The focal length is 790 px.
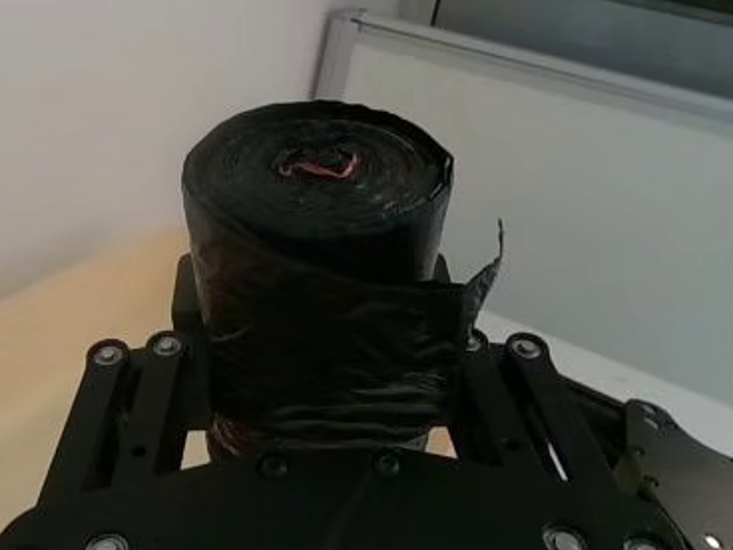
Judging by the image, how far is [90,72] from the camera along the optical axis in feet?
1.615

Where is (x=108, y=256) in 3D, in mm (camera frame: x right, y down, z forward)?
(-181, -13, 537)

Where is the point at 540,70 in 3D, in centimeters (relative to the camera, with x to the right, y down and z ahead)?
(17.0, -20.2, 78.0)

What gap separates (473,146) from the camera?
824 millimetres

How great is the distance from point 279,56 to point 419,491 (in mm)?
674

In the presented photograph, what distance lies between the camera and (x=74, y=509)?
110 millimetres

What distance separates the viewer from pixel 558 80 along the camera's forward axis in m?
0.782

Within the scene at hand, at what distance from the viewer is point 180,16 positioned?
0.558 metres

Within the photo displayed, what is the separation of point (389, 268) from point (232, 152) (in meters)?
0.037

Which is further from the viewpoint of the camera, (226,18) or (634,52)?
(634,52)

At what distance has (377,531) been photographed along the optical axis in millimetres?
108

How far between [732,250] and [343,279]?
29.52 inches

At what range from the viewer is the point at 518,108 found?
0.801 meters

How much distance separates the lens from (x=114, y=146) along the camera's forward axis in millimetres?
551

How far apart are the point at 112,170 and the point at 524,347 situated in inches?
18.39

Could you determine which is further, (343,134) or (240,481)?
(343,134)

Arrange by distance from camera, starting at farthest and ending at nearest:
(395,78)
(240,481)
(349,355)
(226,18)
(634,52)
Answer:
(634,52) > (395,78) > (226,18) > (349,355) > (240,481)

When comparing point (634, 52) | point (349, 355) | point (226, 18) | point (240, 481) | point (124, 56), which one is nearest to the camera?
point (240, 481)

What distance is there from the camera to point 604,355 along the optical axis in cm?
86.0

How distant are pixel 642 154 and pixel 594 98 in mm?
72

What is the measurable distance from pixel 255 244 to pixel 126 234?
1.664ft

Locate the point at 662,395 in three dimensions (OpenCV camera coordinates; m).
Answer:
(0.280, 0.113, 0.789)

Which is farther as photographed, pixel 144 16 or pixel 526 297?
pixel 526 297
